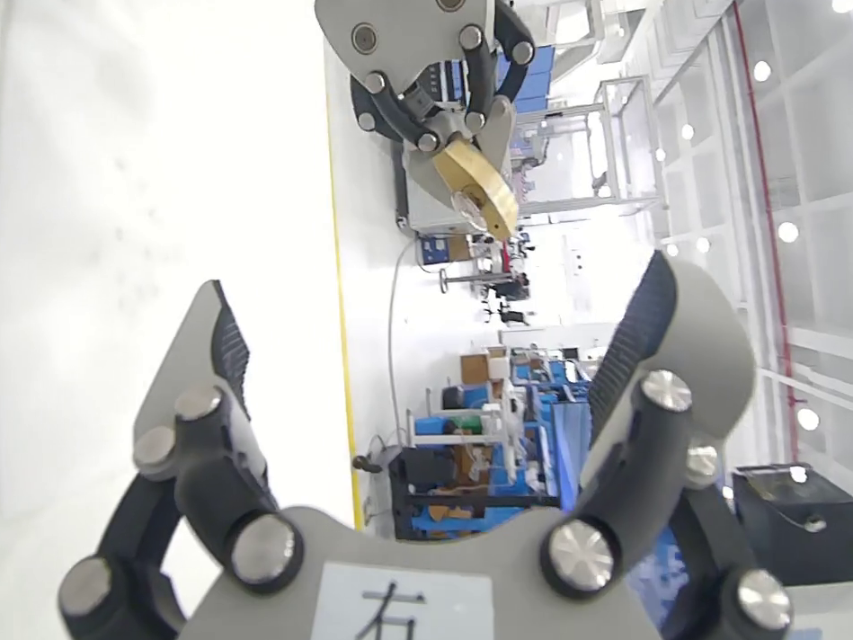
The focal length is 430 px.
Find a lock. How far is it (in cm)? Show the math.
Location: (486, 185)
Endpoints: (445, 146), (514, 230)
Apparent size = sqrt((514 - 445)**2 + (230 - 146)**2) = 109 px
True size ~ 4.8 cm
Depth = focal length * true size / apparent size = 430 * 4.8 / 109 = 18.9 cm
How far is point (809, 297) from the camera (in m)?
4.33
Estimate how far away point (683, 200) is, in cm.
631.8
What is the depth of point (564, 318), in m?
6.44
